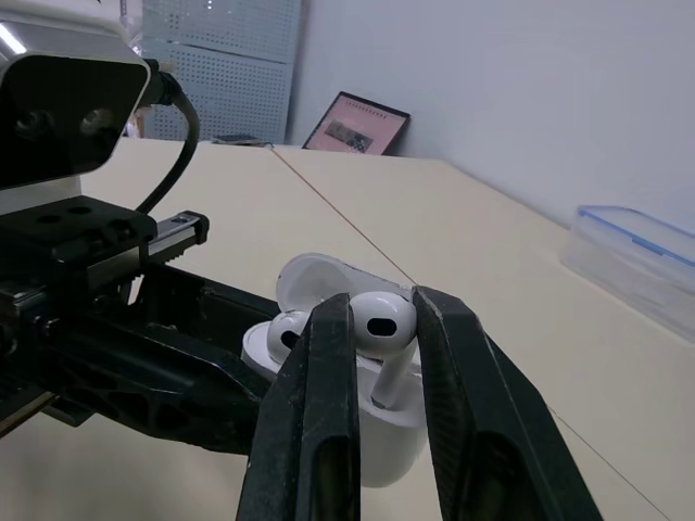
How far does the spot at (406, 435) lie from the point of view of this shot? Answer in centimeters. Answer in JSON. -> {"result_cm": 9.7}
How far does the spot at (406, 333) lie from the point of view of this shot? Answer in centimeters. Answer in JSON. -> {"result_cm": 9.2}
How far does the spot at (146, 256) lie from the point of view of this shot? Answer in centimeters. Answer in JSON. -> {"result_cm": 13.4}
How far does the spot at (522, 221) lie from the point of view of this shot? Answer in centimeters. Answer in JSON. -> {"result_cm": 66.7}
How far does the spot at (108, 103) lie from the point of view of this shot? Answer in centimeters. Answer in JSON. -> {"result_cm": 11.1}
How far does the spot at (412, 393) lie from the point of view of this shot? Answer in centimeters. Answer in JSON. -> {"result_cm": 9.8}
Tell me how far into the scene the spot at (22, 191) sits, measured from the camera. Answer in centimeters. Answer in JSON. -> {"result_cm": 11.6}
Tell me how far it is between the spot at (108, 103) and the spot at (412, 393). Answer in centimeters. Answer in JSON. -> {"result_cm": 10.7}
